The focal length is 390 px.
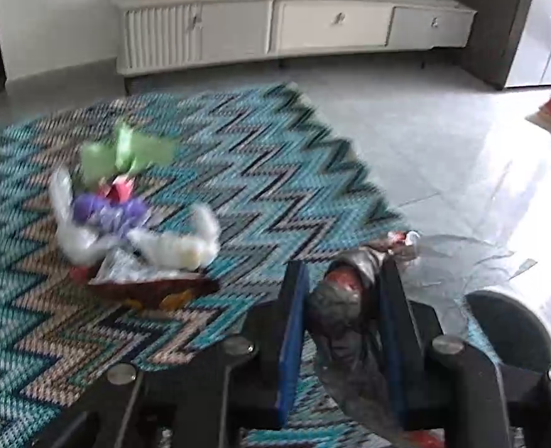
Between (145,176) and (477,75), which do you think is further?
(477,75)

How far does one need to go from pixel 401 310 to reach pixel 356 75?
184.3 cm

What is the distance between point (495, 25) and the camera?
5.338ft

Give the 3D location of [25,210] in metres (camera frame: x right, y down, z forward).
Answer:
(-0.274, -0.004, 0.357)

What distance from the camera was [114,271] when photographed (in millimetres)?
276

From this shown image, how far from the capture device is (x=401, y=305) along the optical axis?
0.10m

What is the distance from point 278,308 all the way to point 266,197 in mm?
289

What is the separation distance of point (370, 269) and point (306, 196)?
272mm

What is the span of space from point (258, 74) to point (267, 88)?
1.24m

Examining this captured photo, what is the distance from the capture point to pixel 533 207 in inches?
43.59

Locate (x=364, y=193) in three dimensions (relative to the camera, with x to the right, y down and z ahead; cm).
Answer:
(9.1, -3.1, 39.1)

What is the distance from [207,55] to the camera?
145.4cm

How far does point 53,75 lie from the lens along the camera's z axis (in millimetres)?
1495

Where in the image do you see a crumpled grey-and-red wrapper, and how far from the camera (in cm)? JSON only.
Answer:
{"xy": [348, 313], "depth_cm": 11.2}

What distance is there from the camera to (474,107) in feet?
5.28

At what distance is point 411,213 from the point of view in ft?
3.54

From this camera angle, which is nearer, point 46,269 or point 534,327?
point 46,269

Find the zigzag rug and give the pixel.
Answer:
(2, 313)

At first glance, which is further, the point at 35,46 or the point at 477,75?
the point at 477,75
